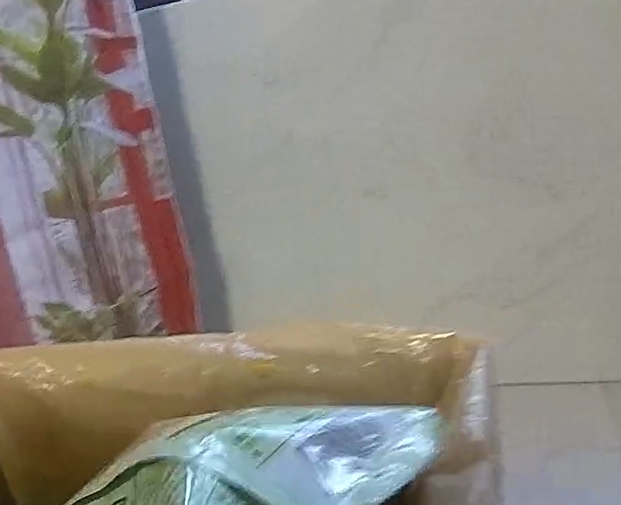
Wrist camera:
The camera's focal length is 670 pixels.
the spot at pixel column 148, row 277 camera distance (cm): 133.2
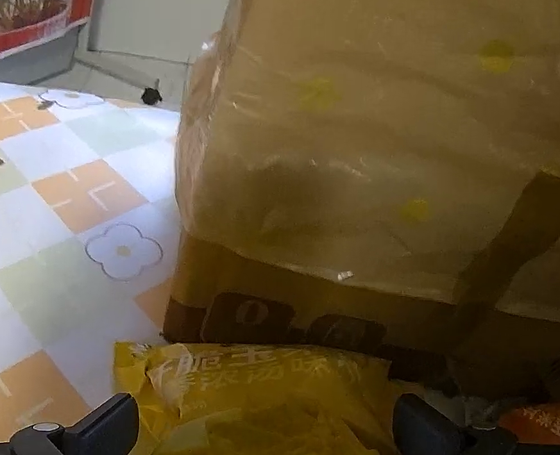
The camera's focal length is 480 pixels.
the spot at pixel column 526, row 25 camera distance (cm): 11.2
